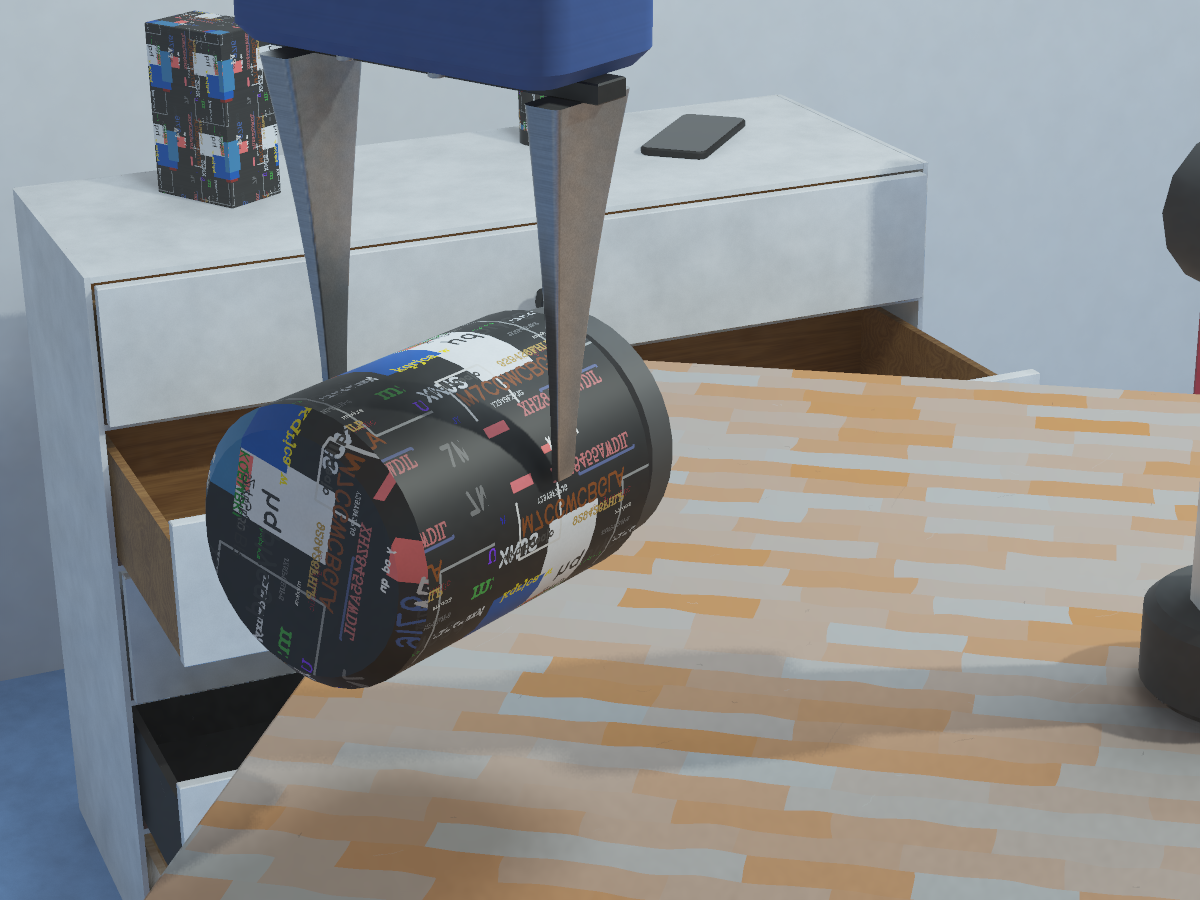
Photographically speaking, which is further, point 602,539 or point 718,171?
point 718,171

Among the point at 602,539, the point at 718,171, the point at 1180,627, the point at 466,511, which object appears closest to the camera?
the point at 466,511

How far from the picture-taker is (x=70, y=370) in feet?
7.099

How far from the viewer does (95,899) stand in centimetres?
237.8

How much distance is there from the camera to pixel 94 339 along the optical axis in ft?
6.743

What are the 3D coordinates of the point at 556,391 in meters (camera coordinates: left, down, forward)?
(0.013, -0.017, 0.711)

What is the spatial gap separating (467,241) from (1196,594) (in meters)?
1.337

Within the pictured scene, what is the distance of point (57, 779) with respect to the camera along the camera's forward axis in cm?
259.8

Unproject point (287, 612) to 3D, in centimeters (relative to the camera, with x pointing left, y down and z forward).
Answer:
(9.2, 4.8, 71.8)

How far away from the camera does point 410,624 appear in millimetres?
693

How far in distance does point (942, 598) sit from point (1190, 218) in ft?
0.667

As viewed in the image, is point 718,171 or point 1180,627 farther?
point 718,171

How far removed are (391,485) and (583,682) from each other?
24.1cm

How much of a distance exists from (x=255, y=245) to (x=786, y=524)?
1.159m

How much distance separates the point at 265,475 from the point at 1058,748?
0.311 m

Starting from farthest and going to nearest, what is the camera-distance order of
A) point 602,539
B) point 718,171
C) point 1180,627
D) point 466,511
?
point 718,171 → point 1180,627 → point 602,539 → point 466,511

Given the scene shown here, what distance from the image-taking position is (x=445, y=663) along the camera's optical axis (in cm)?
92.2

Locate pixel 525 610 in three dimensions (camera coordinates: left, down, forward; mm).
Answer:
(29, 63, 963)

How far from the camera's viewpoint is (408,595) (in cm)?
68.8

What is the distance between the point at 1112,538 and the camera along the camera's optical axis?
3.343 ft

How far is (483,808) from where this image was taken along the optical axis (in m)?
0.822

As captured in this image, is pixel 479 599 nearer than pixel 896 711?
Yes

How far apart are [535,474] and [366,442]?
6.0 centimetres
